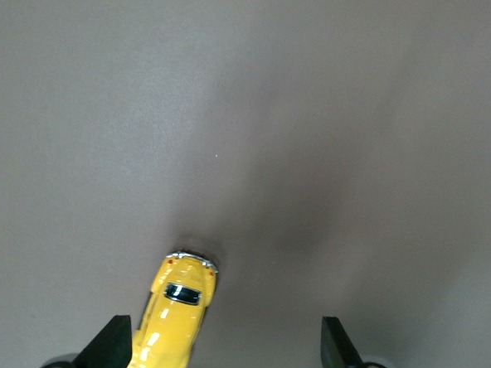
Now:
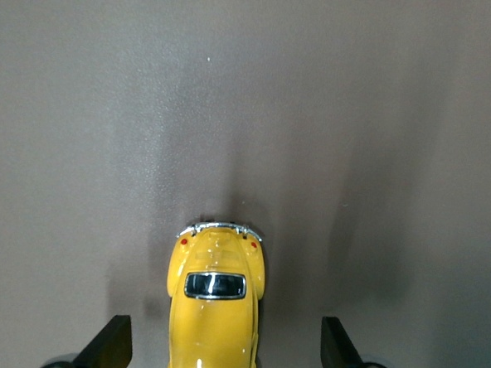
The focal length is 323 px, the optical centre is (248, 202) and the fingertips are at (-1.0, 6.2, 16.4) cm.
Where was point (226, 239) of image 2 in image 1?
[195, 267]
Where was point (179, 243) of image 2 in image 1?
[166, 262]
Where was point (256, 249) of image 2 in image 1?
[212, 276]
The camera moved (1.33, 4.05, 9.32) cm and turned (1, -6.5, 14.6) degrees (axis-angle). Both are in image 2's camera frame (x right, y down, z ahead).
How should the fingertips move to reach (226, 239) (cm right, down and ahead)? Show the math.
Match in image 1: (195, 267)
Lens distortion: small
Without the rotation = (195, 267) rotated by (-1, 6.5, -14.6) degrees = (250, 279)
Shift in y = 279 - 239 = 40 px
Pixels from centre = 279 - 202 = 77 px
Depth = (focal length * move down - pixels from centre * move ahead) / shift = (323 * 4.05 - 77 * 9.32) / 40 = (1308.15 - 717.64) / 40 = 590.51 / 40 = 14.8 cm
Right of the camera = (x - centre x) * depth / focal length = (226 - 248) * 14.8 / 323 = -1.0 cm
Down from the camera = (y - centre y) * depth / focal length = (239 - 202) * 14.8 / 323 = 1.7 cm
From the fingertips = (right, down, depth) - fingertips = (-1.0, 1.7, 14.8) - (-1.0, 6.2, 16.4) = (0.0, -4.5, -1.6) cm
Is that point where the fingertips would close? no
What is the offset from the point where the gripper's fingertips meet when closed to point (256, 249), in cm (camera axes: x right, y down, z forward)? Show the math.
Match in image 1: (212, 276)
Lens distortion: small
Without the rotation = (212, 276) rotated by (-1, 6.5, -14.6) degrees = (269, 284)
Shift in y = 284 - 249 = 35 px
Pixels from centre = 284 - 202 = 82 px
Depth = (focal length * move down - pixels from centre * move ahead) / shift = (323 * 4.05 - 82 * 9.32) / 35 = (1308.15 - 764.24) / 35 = 543.91 / 35 = 15.5 cm
Right of the camera = (x - centre x) * depth / focal length = (256 - 248) * 15.5 / 323 = 0.4 cm
Down from the camera = (y - centre y) * depth / focal length = (249 - 202) * 15.5 / 323 = 2.3 cm
From the fingertips = (right, down, depth) - fingertips = (0.4, 2.3, 15.5) - (-1.0, 6.2, 16.4) = (1.4, -3.9, -0.9) cm
Is that point where the fingertips would close? no
